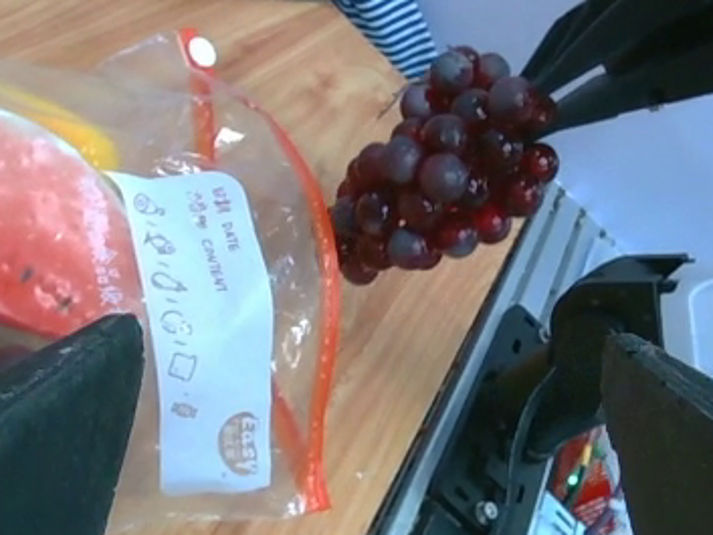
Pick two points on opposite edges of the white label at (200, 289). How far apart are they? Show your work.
Physical size ~ 13.0 cm
Edge pixels: (182, 175), (232, 490)
Apparent size = sqrt((232 - 182)**2 + (490 - 175)**2) = 319 px
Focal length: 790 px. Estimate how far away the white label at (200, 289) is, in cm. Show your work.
Depth = focal length * physical size / apparent size = 790 * 13.0 / 319 = 32.2 cm
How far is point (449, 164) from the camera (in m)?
0.332
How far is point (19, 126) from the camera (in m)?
0.304
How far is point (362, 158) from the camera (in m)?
0.360
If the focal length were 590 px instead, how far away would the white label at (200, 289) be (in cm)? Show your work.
Depth = focal length * physical size / apparent size = 590 * 13.0 / 319 = 24.0 cm
